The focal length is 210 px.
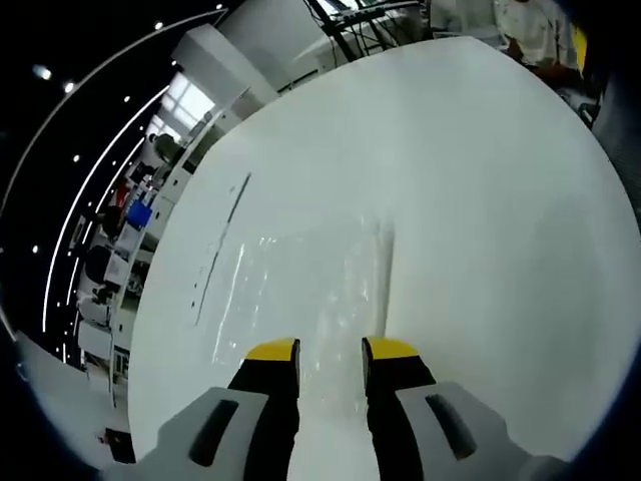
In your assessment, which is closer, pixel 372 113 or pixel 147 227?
pixel 372 113

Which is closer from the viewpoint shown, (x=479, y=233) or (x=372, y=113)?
(x=479, y=233)

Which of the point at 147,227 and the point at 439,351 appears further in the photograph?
the point at 147,227

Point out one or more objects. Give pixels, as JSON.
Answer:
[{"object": "clear resealable bag", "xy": [300, 291]}]

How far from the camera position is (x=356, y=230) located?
19.7 cm

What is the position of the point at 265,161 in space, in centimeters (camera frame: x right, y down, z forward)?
(-11.7, -15.3, 38.3)

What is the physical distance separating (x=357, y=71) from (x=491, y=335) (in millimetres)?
584

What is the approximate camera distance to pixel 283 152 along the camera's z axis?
359 millimetres

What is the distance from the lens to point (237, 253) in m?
0.29

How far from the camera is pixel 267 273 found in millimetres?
234

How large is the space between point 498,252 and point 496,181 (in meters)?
0.07

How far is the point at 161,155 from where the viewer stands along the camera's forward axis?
2.99m

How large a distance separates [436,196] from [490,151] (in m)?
0.09

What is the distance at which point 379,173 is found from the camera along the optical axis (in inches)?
8.41

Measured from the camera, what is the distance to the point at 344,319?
16.3 centimetres

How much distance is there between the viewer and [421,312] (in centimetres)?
13.4

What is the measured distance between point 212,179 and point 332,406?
0.63 m

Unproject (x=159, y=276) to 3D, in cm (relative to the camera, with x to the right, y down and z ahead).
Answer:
(-50.6, 10.8, 49.3)
